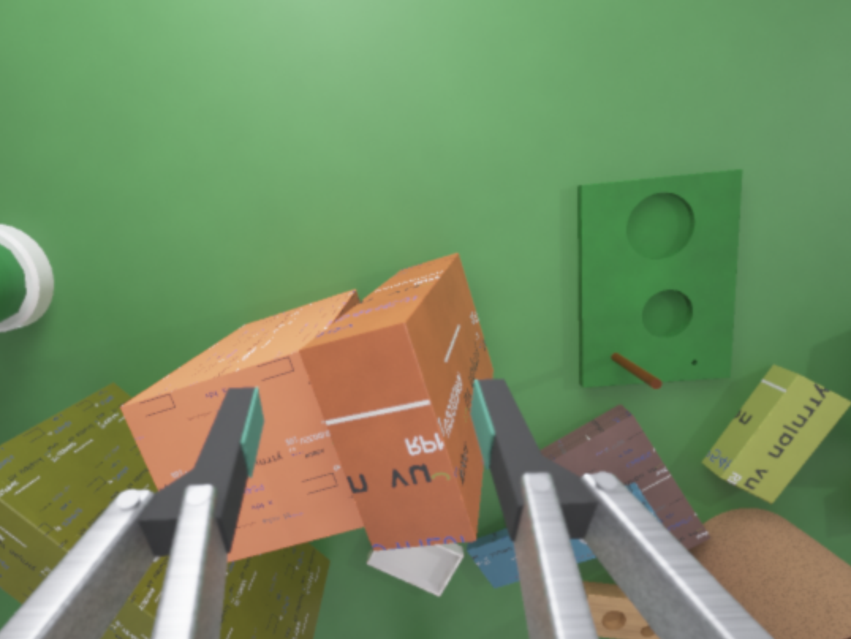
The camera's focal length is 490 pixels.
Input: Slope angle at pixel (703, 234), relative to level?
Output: 1°
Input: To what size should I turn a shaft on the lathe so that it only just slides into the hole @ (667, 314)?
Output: 1.5 inches
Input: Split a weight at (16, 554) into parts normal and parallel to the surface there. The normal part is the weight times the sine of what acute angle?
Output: 90°
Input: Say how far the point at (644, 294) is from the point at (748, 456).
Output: 6.1 inches
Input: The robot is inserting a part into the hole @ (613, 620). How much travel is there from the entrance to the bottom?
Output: 0.4 inches
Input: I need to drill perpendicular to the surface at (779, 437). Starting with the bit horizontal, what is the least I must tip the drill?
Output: 90°
